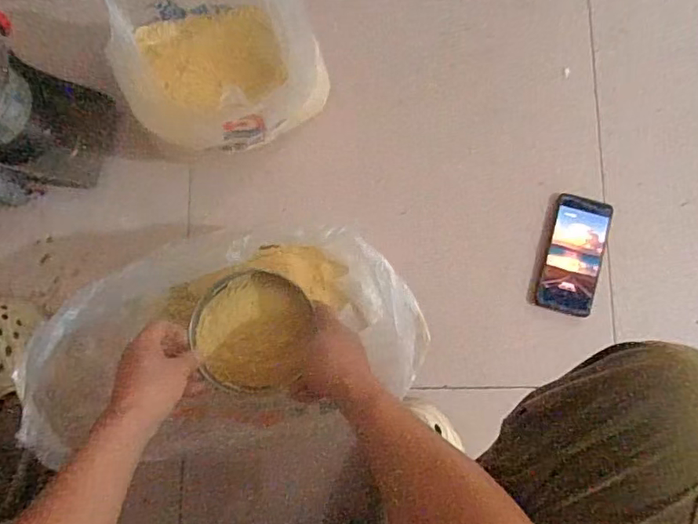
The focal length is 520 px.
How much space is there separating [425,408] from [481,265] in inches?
8.49

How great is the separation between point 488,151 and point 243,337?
43.9 centimetres

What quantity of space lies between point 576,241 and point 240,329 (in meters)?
0.478

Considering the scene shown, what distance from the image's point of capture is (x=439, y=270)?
75.1cm

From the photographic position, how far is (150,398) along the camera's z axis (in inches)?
18.65

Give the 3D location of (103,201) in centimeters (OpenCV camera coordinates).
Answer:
(-36.5, -8.9, 77.3)

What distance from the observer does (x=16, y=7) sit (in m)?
0.926

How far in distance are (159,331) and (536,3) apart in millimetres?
713

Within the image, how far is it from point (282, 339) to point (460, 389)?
0.919 ft

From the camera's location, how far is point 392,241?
76.8 cm

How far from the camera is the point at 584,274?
724 mm

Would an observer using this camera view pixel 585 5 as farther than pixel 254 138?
Yes

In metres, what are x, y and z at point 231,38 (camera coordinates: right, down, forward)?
(-0.161, -0.308, 0.714)

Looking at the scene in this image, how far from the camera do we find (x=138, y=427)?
450 millimetres

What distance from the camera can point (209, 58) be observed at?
71.4 cm

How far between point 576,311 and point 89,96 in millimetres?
739

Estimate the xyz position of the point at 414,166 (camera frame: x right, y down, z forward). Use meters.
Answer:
(0.096, -0.140, 0.764)

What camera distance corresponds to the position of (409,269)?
76.6cm

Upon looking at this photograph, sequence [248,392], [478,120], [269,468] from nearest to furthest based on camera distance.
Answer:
1. [269,468]
2. [248,392]
3. [478,120]

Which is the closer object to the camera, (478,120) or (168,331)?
(168,331)

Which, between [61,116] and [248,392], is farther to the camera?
[61,116]

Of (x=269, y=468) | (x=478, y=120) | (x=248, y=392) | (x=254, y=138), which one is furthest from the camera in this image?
(x=478, y=120)

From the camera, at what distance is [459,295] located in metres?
0.747
